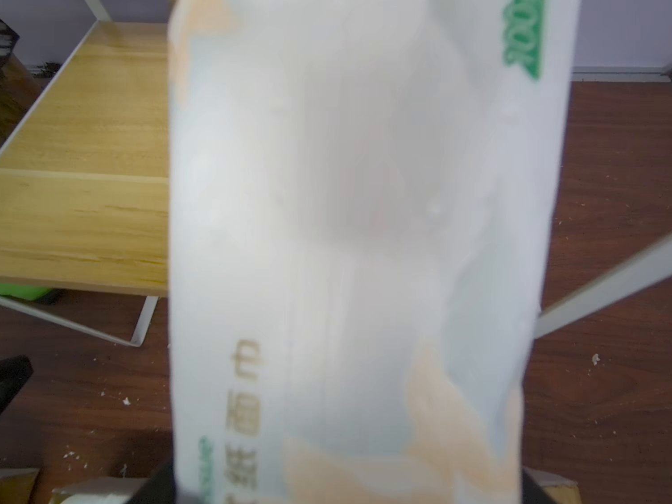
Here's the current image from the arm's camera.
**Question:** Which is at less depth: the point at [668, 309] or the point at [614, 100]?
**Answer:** The point at [668, 309].

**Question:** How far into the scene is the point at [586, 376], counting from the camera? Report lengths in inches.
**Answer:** ~11.0 inches.

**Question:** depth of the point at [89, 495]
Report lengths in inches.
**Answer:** ~7.5 inches.

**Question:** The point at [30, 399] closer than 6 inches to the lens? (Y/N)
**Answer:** N.

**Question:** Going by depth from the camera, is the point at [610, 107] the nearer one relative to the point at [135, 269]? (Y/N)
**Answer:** N.

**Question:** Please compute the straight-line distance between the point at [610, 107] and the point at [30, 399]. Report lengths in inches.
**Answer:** ~30.0 inches.

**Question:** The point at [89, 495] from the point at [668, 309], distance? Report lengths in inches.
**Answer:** ~20.2 inches.

